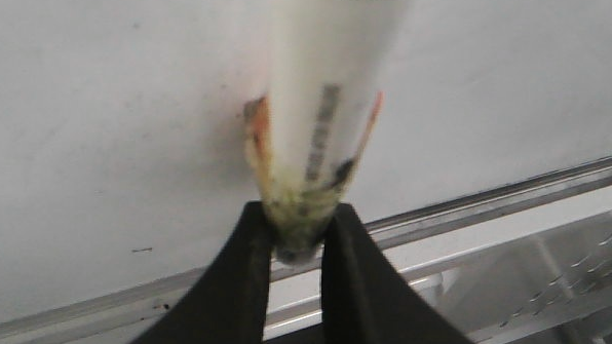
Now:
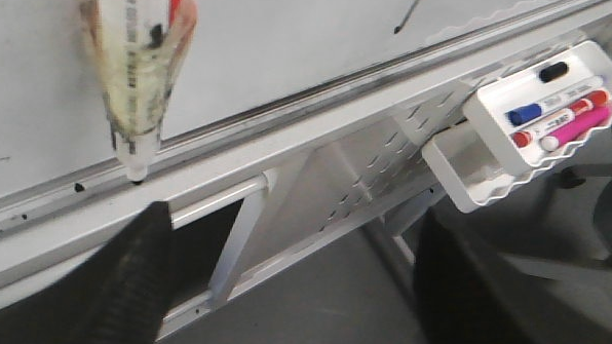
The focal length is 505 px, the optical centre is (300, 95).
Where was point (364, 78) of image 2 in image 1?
[585, 175]
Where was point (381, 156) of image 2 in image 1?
[592, 256]
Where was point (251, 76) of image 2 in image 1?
[432, 171]
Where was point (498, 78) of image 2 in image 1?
out of view
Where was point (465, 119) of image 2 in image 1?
out of view
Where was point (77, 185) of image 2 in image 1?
hidden
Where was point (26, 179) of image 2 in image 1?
[170, 268]
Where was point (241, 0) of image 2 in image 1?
[428, 87]
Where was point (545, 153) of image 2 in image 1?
out of view
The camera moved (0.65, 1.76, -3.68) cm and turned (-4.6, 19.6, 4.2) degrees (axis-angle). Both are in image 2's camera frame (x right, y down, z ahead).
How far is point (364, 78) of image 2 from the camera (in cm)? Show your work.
In image 1: (585, 175)
Lens distortion: small
With the camera's turn undone = (585, 175) rotated by (4.6, -19.6, -4.2) degrees = (389, 114)
Parallax in y = 114 − 78 = 36 px
Pixels from centre = 114 − 95 = 19 px
Depth = (focal length × move down − pixels from centre × move ahead) / parallax = (505 × 1.76 − 19 × (-3.68)) / 36 = (888.8 − (-69.92)) / 36 = 958.72 / 36 = 26.6 cm
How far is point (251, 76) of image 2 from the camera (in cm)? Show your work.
In image 1: (432, 171)
Lens distortion: small
With the camera's turn undone = (432, 171) rotated by (4.6, -19.6, -4.2) degrees = (259, 125)
Parallax in y = 125 − 76 = 49 px
Pixels from centre = 125 − 95 = 30 px
Depth = (focal length × move down − pixels from centre × move ahead) / parallax = (505 × 1.76 − 30 × (-3.68)) / 49 = (888.8 − (-110.4)) / 49 = 999.2 / 49 = 20.4 cm
